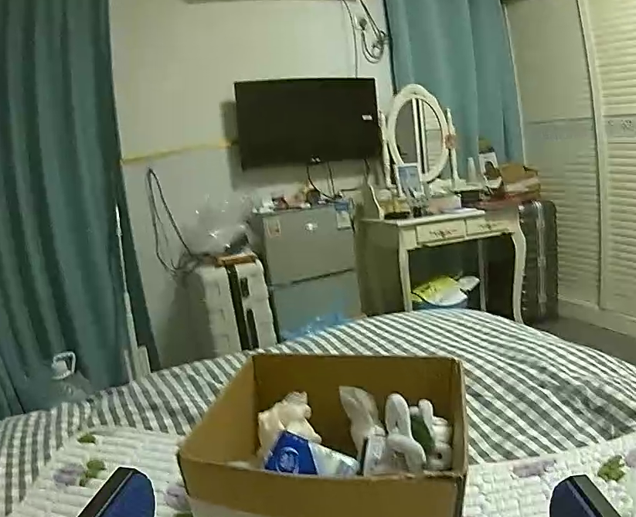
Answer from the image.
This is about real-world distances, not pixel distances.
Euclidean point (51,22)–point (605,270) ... 3.1 m
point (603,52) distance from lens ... 2.0 m
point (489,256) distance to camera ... 2.5 m
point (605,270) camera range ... 2.2 m
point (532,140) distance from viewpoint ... 2.6 m
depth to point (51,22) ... 1.8 m
